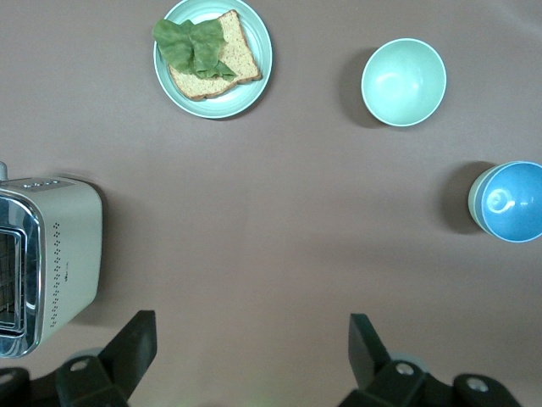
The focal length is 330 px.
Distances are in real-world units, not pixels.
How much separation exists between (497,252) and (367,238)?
24.9 cm

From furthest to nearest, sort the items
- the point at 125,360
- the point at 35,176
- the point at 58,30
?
the point at 35,176, the point at 58,30, the point at 125,360

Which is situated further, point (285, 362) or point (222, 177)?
point (285, 362)

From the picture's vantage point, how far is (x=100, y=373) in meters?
0.10

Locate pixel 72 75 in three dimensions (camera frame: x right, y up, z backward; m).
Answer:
(-0.358, 0.235, -0.578)

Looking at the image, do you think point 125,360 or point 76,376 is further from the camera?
point 125,360

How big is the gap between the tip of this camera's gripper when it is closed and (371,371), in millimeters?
67

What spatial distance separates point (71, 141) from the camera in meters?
0.60

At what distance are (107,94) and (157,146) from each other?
0.12 meters

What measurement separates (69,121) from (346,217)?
53.7cm

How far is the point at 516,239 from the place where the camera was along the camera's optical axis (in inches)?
21.49

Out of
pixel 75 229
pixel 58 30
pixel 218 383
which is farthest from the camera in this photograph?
pixel 218 383

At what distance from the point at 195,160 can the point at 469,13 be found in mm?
536

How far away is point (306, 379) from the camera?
67.0 centimetres

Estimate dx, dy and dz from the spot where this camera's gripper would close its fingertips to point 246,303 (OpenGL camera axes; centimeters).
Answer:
(-4.4, -12.8, -48.1)

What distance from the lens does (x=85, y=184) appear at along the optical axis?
1.919 ft

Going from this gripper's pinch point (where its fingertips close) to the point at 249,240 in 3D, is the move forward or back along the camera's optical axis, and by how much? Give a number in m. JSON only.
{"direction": "forward", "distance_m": 0.459}

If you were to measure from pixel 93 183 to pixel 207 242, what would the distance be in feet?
0.78

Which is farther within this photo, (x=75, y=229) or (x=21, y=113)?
(x=21, y=113)

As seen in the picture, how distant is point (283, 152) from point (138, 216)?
299 millimetres

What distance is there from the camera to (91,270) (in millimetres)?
590

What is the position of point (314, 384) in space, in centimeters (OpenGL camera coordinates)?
(8.4, -36.5, -67.2)

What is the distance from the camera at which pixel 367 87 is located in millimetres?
549

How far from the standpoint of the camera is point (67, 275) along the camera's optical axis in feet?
1.70

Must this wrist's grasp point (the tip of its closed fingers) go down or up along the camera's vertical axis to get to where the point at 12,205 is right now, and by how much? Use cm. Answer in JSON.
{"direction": "up", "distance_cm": 6.4}

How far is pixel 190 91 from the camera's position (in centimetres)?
55.8

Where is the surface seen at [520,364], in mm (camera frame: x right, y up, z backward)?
(493, -313, -651)
